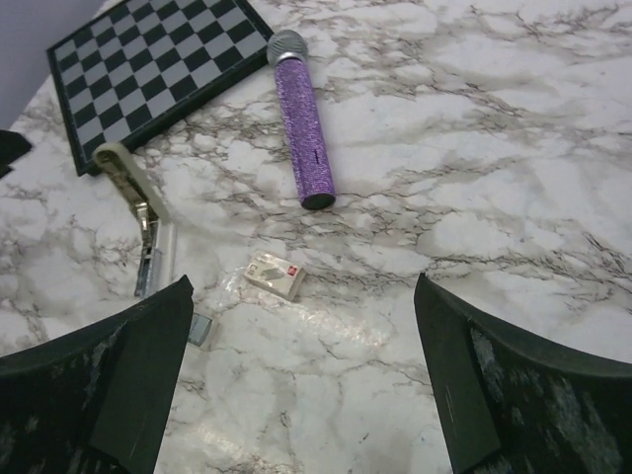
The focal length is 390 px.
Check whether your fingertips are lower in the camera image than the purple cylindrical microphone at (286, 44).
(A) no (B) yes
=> B
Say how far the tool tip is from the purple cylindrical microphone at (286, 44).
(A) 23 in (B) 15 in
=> B
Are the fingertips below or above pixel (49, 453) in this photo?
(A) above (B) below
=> A
